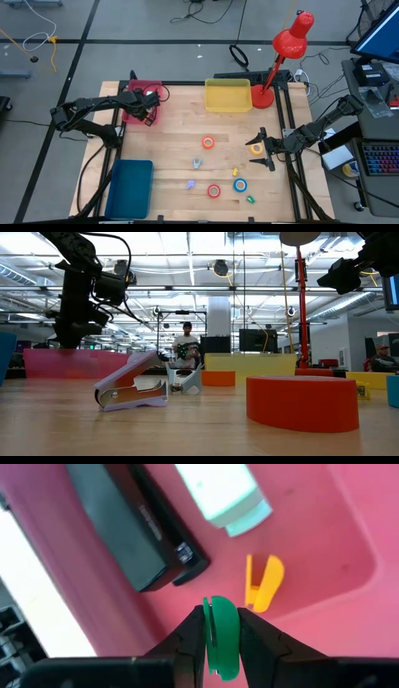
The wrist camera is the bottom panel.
What distance separates the small yellow stapler located at x=263, y=582 from the small green stapler located at x=222, y=638? I need it in cm. Reply in plain English. -> The distance of the small yellow stapler located at x=263, y=582 from the small green stapler located at x=222, y=638 is about 6.1 centimetres.
Is the white stapler located at x=227, y=492 more remote from the camera than the small yellow stapler located at x=263, y=582? -> no
Report the depth value at the small green stapler located at x=222, y=638. I need it in cm. Reply in plain English. -> The distance between the lens and the small green stapler located at x=222, y=638 is 8.9 centimetres.
How far off is the white stapler located at x=227, y=492 from the spot at pixel x=375, y=546? I need it in cm. Reply in plain English. -> The spot at pixel x=375, y=546 and the white stapler located at x=227, y=492 sit about 10.1 centimetres from each other.
If I'm looking through this camera, how far away is the spot at pixel x=157, y=543? I need it in cm. Reply in plain English. -> From the lens, the spot at pixel x=157, y=543 is about 11.4 centimetres away.
